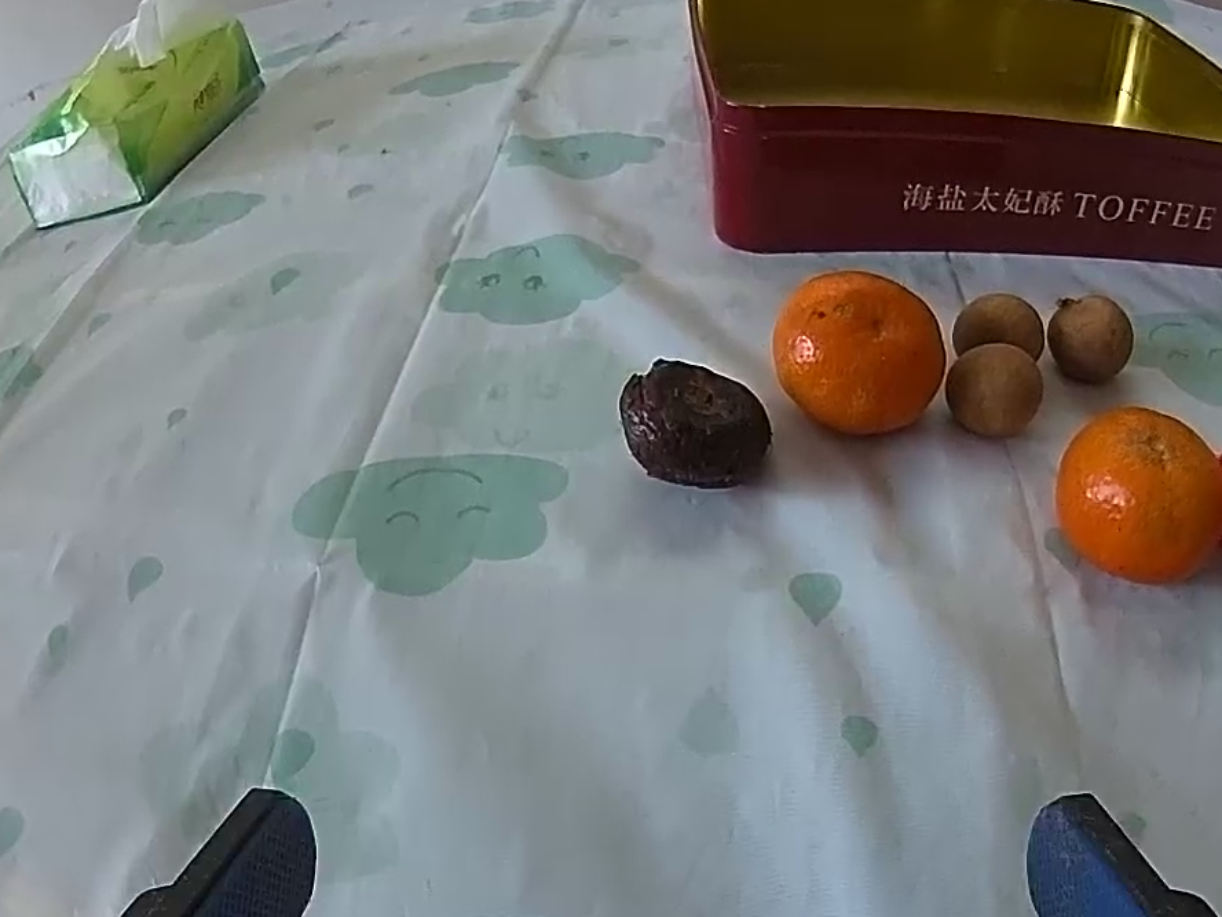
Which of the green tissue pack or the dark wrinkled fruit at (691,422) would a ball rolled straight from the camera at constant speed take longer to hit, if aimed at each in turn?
the green tissue pack
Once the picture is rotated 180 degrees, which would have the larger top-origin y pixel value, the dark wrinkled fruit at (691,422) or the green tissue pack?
the green tissue pack
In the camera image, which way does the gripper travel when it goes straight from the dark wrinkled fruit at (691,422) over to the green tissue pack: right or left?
left
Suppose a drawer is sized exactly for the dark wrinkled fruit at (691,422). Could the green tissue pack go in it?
no
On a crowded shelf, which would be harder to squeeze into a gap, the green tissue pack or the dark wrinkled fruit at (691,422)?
the green tissue pack
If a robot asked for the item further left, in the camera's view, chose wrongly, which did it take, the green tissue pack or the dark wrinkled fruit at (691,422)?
the dark wrinkled fruit
